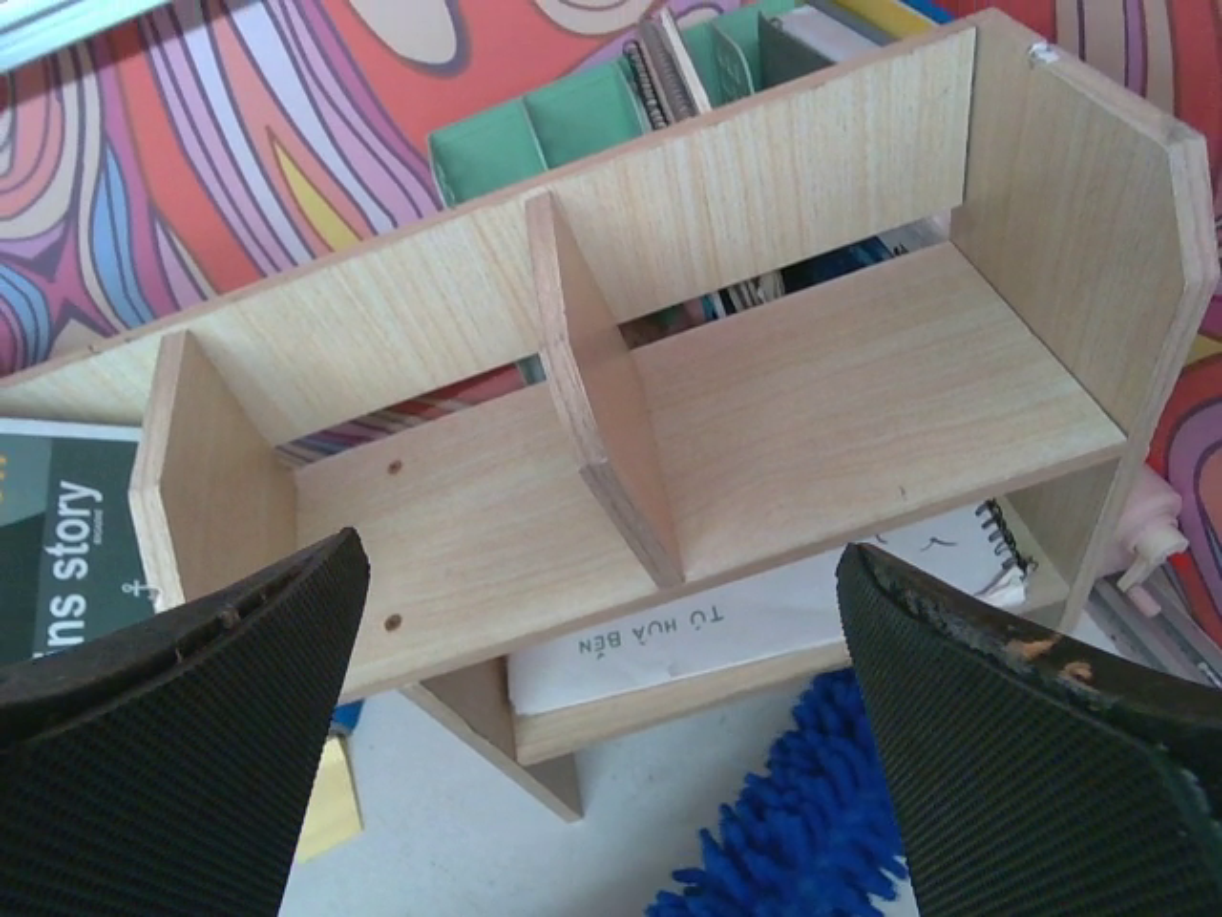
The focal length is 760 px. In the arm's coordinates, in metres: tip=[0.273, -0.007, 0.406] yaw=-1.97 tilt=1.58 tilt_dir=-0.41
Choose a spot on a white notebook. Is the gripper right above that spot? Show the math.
White notebook: pixel (766, 616)
Spot straight below the gripper: (774, 870)
Gap right in the image ≈ 0.013 m
Gap up in the image ≈ 0.124 m
Image right, in the arm's axes = (cos(yaw), sin(yaw)) = (cos(-1.97), sin(-1.97)) = (-0.389, -0.921)
Image up, in the arm's axes = (-sin(yaw), cos(yaw)) = (0.921, -0.389)
Move = gap right × image right + gap up × image up = 0.013 × (-0.389, -0.921) + 0.124 × (0.921, -0.389) = (0.109, -0.060) m
Goal = tip + move = (0.273, -0.007) + (0.109, -0.060) = (0.382, -0.067) m
Distance to move = √(0.109² + (-0.060)²) = 0.124 m
Lined up (within 0.02 m)? 0.124 ≥ 0.02, so no
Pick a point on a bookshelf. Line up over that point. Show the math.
Bookshelf: pixel (999, 362)
Spot straight below the gripper: (774, 870)
Gap right in the image ≈ 0.137 m
Gap up in the image ≈ 0.171 m
Image right, in the arm's axes = (cos(yaw), sin(yaw)) = (cos(-1.97), sin(-1.97)) = (-0.389, -0.921)
Image up, in the arm's axes = (-sin(yaw), cos(yaw)) = (0.921, -0.389)
Move = gap right × image right + gap up × image up = 0.137 × (-0.389, -0.921) + 0.171 × (0.921, -0.389) = (0.104, -0.193) m
Goal = tip + move = (0.273, -0.007) + (0.104, -0.193) = (0.377, -0.200) m
Distance to move = √(0.104² + (-0.193)²) = 0.219 m
Lined up already (within 0.02 m)? 0.219 ≥ 0.02, so no
